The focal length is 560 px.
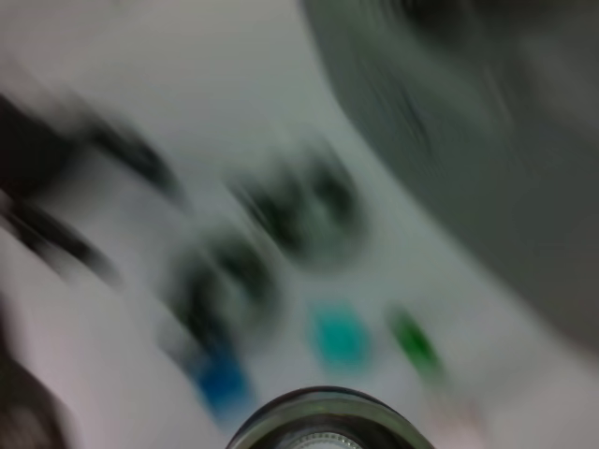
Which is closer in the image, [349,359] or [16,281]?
[349,359]

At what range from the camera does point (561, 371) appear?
0.348 metres

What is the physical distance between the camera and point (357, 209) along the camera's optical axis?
0.447 m

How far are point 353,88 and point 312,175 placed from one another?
8.1 cm

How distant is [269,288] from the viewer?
0.437 metres

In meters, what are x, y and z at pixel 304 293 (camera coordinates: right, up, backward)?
(-0.001, -0.051, -0.426)

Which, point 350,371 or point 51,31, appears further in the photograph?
point 51,31

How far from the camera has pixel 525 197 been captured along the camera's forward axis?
0.407 metres

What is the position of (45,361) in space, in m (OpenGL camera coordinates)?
(-0.214, -0.111, -0.470)

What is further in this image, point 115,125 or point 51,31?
point 51,31

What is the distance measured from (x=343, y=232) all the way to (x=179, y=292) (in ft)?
0.466

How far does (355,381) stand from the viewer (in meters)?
0.382

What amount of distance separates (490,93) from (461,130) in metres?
0.041

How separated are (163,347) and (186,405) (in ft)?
0.171

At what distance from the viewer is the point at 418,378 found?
37.0 cm

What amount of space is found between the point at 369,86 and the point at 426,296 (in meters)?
0.180

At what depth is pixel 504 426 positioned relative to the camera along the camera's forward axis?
342mm

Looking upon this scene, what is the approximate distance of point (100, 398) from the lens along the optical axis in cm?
43.7

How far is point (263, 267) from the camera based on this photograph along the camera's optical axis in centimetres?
44.8

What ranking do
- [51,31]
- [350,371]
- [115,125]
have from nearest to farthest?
[350,371], [115,125], [51,31]

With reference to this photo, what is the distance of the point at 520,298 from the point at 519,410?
0.071 m

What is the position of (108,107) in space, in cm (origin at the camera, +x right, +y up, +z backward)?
(-20.4, 12.3, -59.1)

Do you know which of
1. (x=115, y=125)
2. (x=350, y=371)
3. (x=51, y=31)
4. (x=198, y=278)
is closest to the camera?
(x=350, y=371)
